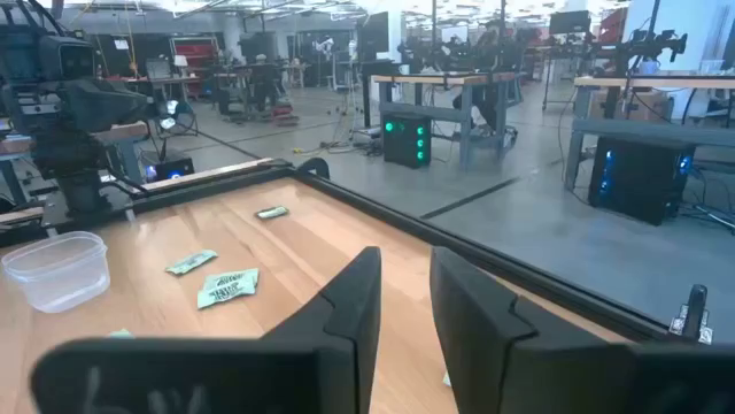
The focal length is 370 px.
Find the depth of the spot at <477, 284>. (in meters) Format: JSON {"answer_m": 0.078}
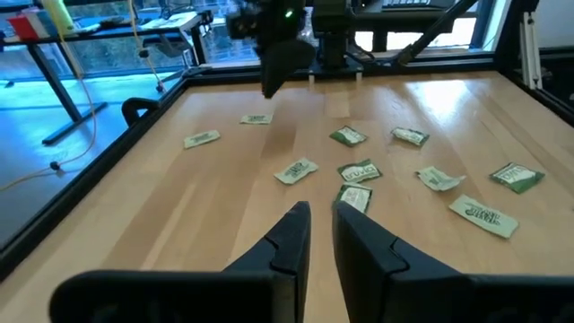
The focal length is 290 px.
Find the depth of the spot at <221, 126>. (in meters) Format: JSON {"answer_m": 0.544}
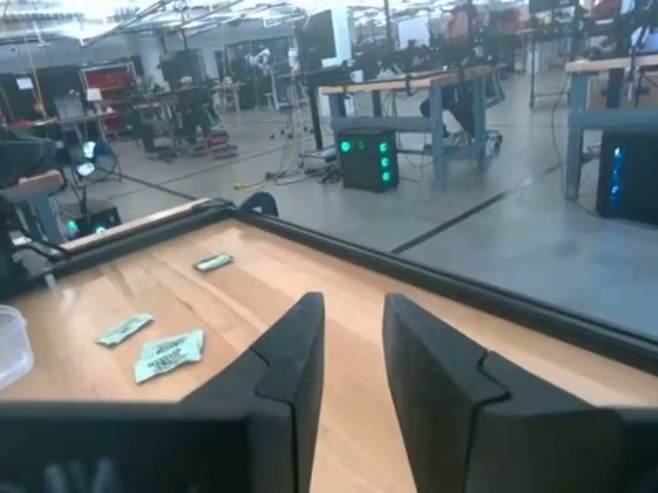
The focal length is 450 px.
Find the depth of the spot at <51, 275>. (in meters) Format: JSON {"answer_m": 0.650}
